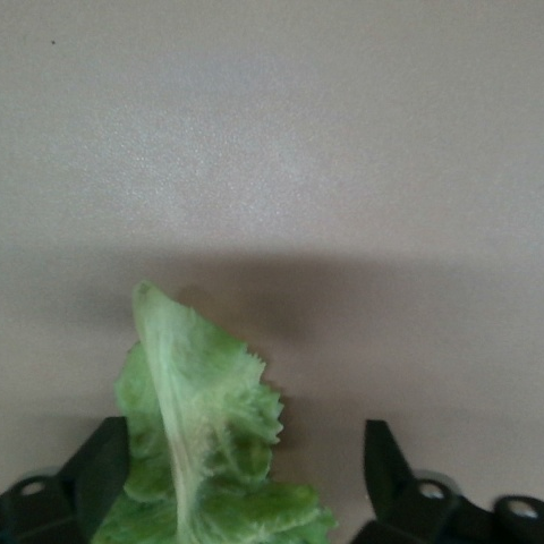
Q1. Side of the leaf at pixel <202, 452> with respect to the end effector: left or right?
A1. left

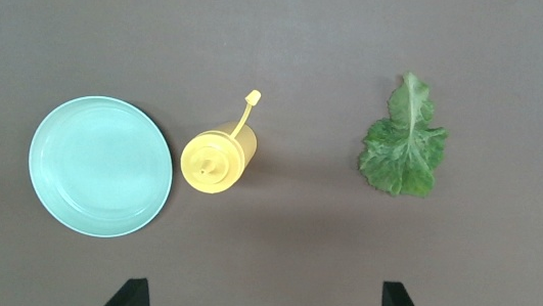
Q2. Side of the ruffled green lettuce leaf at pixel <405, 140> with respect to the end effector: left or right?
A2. right

